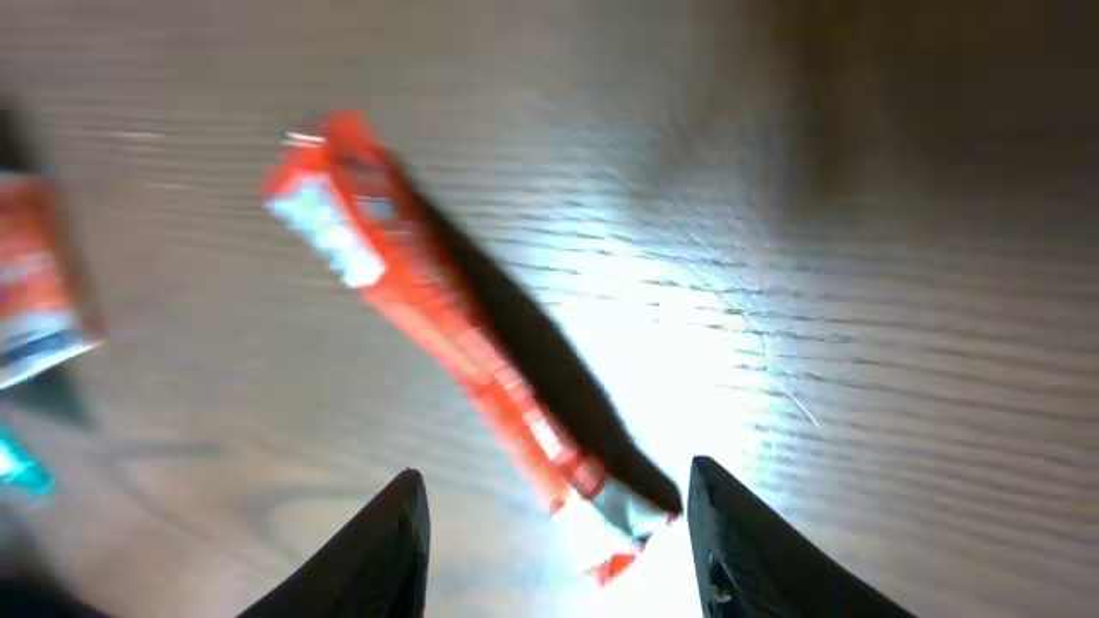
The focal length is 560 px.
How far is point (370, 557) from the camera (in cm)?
6.7
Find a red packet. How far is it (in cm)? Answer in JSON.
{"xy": [455, 327], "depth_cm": 14.7}
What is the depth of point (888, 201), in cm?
11.4
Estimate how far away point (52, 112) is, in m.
0.19
